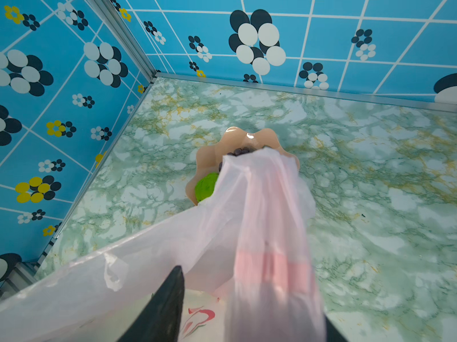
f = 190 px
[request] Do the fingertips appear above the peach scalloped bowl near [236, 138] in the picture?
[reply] no
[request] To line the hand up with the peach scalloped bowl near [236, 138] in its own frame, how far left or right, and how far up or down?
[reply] right: 0.9in; down: 2.8in
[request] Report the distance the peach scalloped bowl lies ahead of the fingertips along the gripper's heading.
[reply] 15.6in
